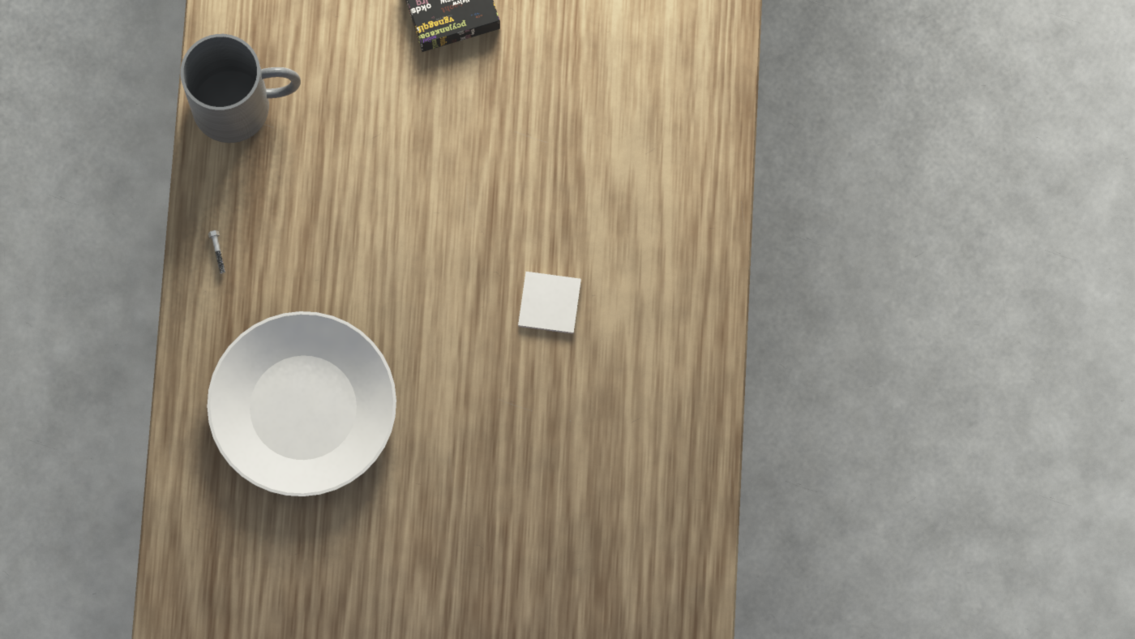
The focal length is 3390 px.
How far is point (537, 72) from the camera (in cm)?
347.3
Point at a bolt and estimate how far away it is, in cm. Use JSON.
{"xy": [217, 250], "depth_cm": 341.9}
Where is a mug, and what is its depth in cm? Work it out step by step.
Location: (229, 87)
Edge pixels: (195, 120), (256, 55)
Span in the image = √((256 - 195)² + (120 - 55)²) = 89 px
Actual span ≈ 9.0 cm
Distance = focal length · actual span / span in the image = 3390 · 9.0 / 89 = 342.8 cm
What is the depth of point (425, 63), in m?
3.474
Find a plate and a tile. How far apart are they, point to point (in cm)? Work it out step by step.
Plate: pixel (301, 404), depth ≈ 338.6 cm
Tile: pixel (549, 302), depth ≈ 341.1 cm
Difference in the image plane ≈ 26.7 cm
Depth difference = 341.1 - 338.6 = 2.5 cm
Distance = √(difference in the image plane² + depth difference²) = √(26.7² + 2.5²) = 26.8 cm
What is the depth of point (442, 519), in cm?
336.4
